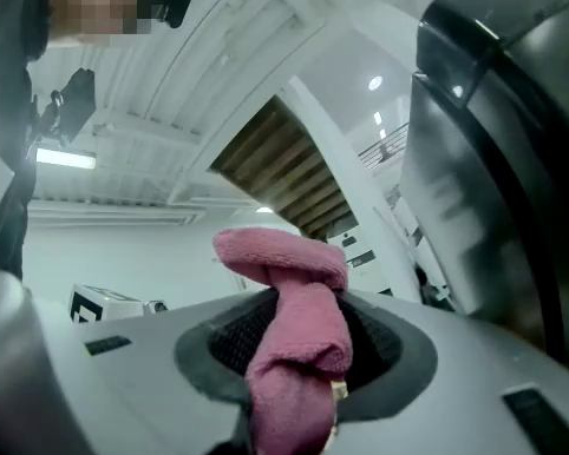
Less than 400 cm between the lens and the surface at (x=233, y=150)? yep
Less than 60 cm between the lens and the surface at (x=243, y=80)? nope
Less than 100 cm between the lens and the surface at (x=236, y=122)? nope
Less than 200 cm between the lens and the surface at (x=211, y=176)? nope
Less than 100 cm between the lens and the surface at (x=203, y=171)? nope
